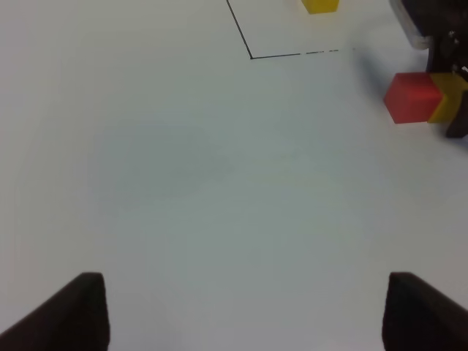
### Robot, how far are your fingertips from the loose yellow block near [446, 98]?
0.400 m.

